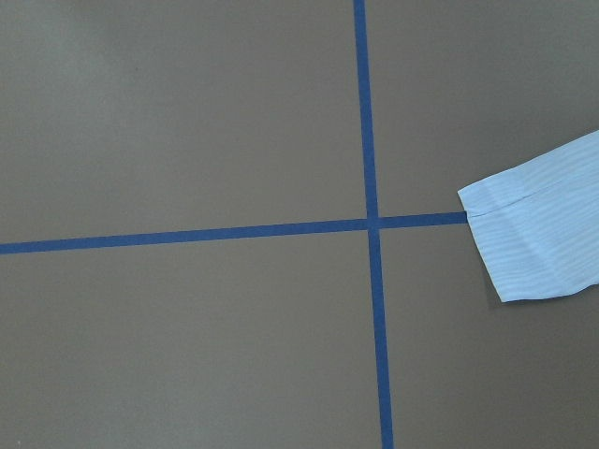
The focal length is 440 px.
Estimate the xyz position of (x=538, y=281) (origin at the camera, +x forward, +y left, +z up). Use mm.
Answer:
(353, -194, -44)

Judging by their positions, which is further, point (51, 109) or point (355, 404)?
point (51, 109)

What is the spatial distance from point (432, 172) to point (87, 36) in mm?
341

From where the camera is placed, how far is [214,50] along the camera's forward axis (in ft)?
1.295

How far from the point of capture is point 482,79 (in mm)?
369

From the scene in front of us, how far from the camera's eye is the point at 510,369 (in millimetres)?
355

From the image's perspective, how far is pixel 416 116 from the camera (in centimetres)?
37.3

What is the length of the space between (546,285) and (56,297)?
0.425 meters

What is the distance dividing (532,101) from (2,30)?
0.492 m

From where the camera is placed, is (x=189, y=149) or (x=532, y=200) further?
(x=189, y=149)

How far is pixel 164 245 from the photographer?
15.38 inches

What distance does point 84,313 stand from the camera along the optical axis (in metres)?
0.395

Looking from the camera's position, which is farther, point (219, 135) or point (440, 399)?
point (219, 135)

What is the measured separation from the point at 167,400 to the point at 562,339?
0.338 meters

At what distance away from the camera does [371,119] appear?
0.377 meters

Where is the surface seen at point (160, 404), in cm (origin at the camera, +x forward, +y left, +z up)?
(38.4, 12.3, -15.7)

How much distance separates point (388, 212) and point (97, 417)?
31.7cm

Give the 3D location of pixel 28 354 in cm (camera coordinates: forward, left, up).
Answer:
(39.9, 25.0, -11.7)

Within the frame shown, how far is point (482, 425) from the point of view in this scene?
355mm

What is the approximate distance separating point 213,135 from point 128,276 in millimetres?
149

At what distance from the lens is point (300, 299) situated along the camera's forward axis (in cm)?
37.6
